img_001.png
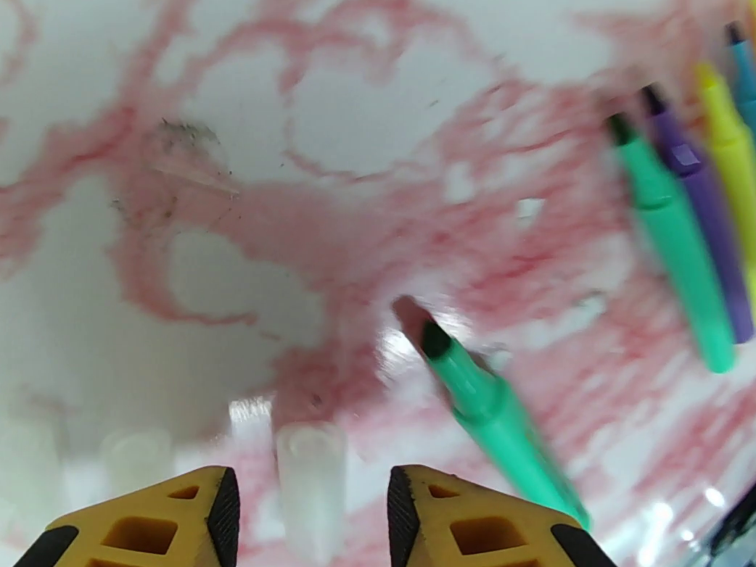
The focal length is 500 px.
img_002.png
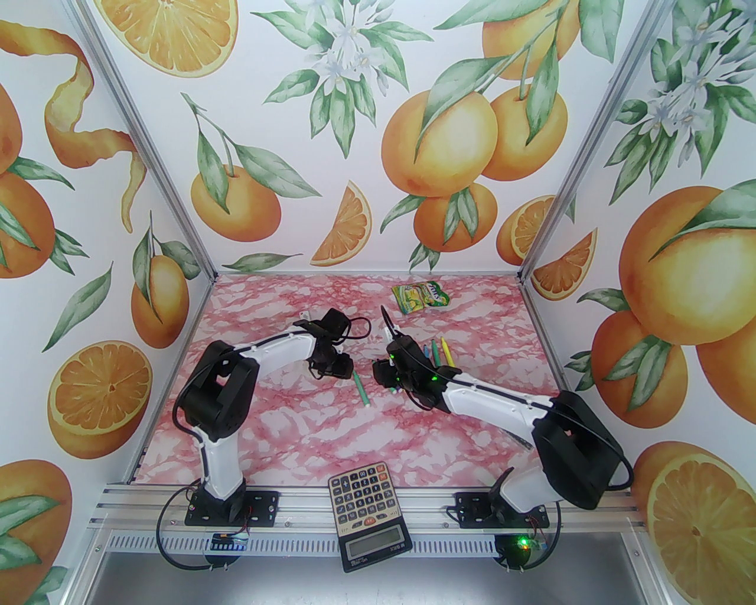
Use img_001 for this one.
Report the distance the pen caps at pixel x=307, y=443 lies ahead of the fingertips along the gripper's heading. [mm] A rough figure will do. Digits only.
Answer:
13
